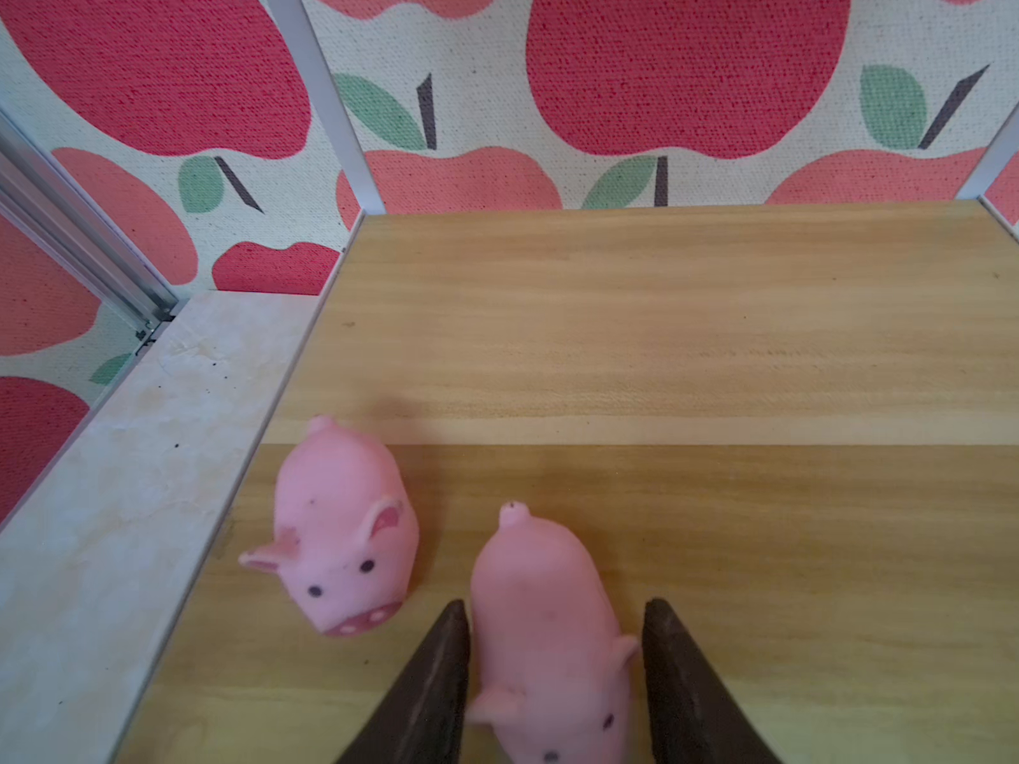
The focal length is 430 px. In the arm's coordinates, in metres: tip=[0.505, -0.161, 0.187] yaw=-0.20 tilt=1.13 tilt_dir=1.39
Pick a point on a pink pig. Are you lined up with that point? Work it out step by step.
Pink pig: pixel (339, 555)
Where the gripper would land if lowered vertically: (554, 620)
Error right in the picture ≈ -0.046 m
Error up in the picture ≈ 0.011 m
Picture right, in the arm's axes = (cos(yaw), sin(yaw)) = (cos(-0.20), sin(-0.20)) = (0.980, -0.199)
Picture up, in the arm's axes = (-sin(yaw), cos(yaw)) = (0.199, 0.980)
Move = error right × picture right + error up × picture up = -0.046 × (0.980, -0.199) + 0.011 × (0.199, 0.980) = (-0.043, 0.020) m
Target = tip + move = (0.505, -0.161) + (-0.043, 0.020) = (0.462, -0.141) m
Length of the move = √((-0.043)² + 0.020²) = 0.047 m
Lined up (within 0.02 m)? 0.047 ≥ 0.02, so no
